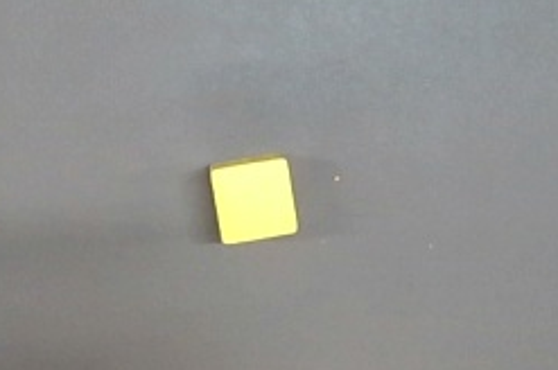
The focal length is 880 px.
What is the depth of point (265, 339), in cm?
62.4
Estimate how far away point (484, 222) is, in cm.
60.5
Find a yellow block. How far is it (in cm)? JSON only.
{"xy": [256, 208], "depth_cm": 55.9}
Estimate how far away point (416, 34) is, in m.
0.58
